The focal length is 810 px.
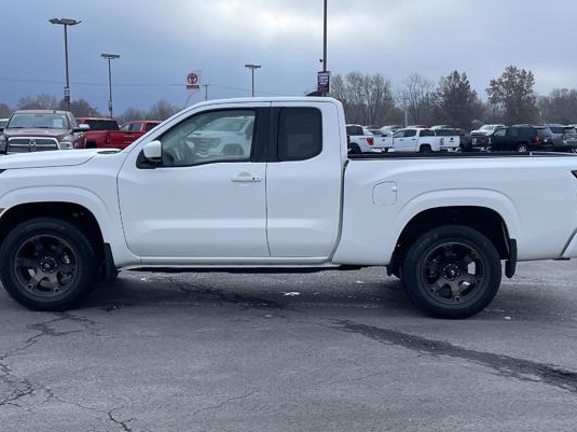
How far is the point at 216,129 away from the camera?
300 inches

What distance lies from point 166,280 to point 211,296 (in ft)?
3.49

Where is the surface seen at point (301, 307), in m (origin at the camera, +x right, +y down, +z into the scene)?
(0.13, 0.91, 8.07)

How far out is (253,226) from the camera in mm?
7414

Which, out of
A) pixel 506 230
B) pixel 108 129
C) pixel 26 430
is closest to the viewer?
pixel 26 430

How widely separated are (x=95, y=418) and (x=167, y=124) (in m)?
3.36

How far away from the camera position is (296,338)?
687 cm

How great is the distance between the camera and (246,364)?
6.13 m

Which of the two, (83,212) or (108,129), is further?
(108,129)

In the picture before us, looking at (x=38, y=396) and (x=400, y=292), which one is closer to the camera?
(x=38, y=396)

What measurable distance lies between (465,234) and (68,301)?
12.4 feet

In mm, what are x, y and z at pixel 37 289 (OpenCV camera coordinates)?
(-2415, 705, 7786)

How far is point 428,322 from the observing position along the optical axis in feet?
24.5

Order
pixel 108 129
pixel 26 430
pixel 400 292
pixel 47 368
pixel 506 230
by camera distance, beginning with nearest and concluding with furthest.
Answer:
pixel 26 430
pixel 47 368
pixel 506 230
pixel 400 292
pixel 108 129

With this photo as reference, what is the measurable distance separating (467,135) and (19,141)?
114 feet

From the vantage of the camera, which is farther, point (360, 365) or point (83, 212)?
point (83, 212)

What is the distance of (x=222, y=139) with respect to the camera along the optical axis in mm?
7612

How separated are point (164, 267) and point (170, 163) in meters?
0.99

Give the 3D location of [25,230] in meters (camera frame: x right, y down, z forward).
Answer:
(-2.47, 0.13, 7.60)

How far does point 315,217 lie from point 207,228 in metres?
0.99

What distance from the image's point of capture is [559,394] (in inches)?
216

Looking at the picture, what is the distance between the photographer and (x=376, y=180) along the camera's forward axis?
7404 millimetres

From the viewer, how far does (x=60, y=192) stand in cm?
754
